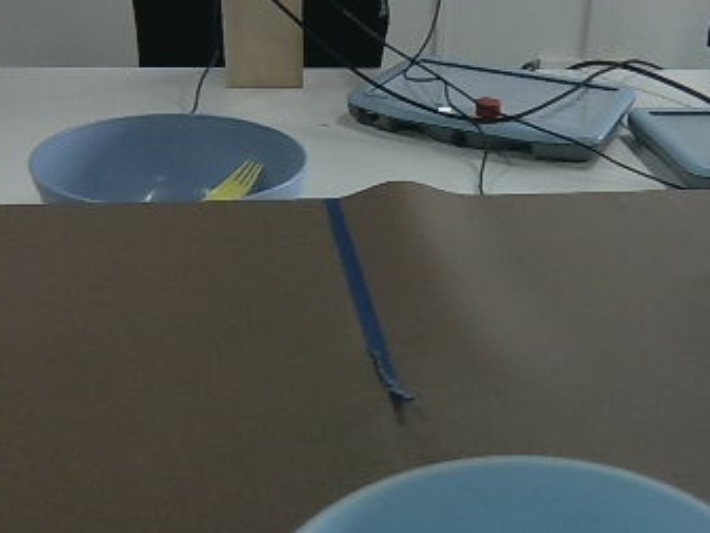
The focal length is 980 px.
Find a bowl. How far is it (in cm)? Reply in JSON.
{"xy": [142, 156], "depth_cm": 77.6}
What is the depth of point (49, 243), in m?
0.567
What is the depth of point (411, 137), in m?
1.066
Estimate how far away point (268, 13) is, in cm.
115.5
